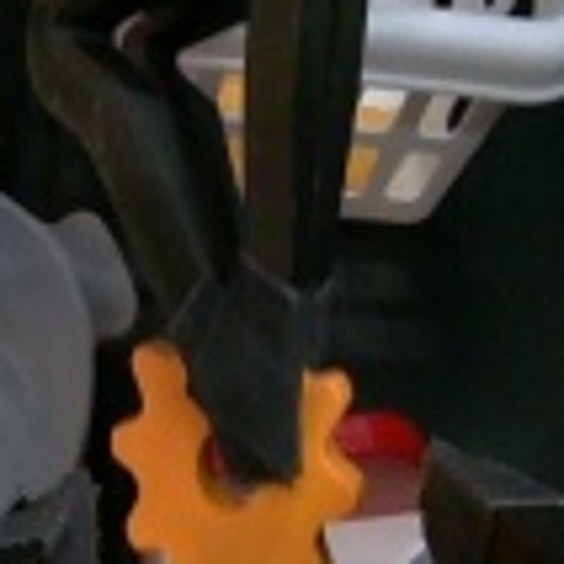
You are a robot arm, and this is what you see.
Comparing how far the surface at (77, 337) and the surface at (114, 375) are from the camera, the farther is the surface at (114, 375).
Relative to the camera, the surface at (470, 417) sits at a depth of 34.2 centimetres.
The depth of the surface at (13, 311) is 29.2 centimetres.
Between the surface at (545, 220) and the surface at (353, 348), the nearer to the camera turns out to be the surface at (353, 348).
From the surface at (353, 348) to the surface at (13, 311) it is 13.6 centimetres.
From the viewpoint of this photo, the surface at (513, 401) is 34.9 centimetres away.
